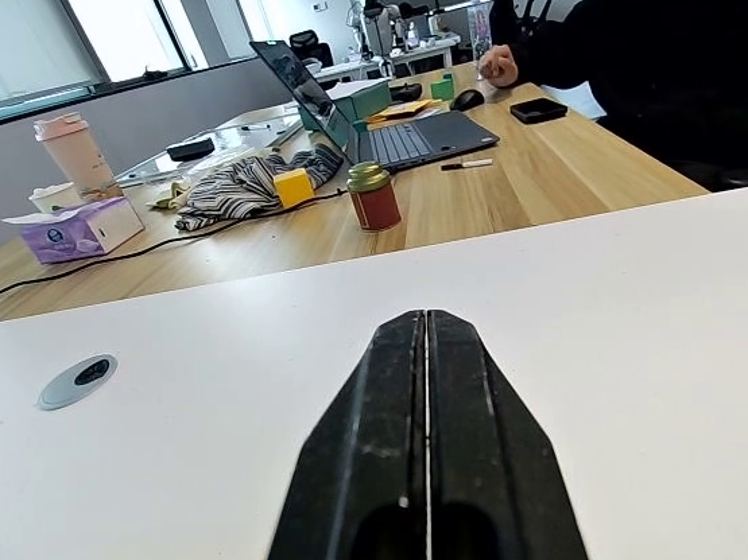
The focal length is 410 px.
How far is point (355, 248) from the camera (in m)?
0.469
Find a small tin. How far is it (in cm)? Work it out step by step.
Pixel: (371, 182)
Edges: (362, 163), (385, 229)
Size in the image = √((385 − 362)² + (229 − 163)²) = 70 px
True size ≈ 8.1 cm
Distance from the camera = focal length × true size / size in the image = 410 × 8.1 / 70 = 47.4 cm
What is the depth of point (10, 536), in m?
0.219
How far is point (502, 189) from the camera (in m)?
0.525
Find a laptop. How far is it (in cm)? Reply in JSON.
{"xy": [409, 144], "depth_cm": 76.3}
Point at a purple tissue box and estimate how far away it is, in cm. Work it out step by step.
Pixel: (92, 229)
Edges: (73, 209), (83, 257)
Size in the image = √((83 − 73)² + (257 − 209)²) = 49 px
True size ≈ 7.3 cm
Distance from the camera = focal length × true size / size in the image = 410 × 7.3 / 49 = 61.1 cm
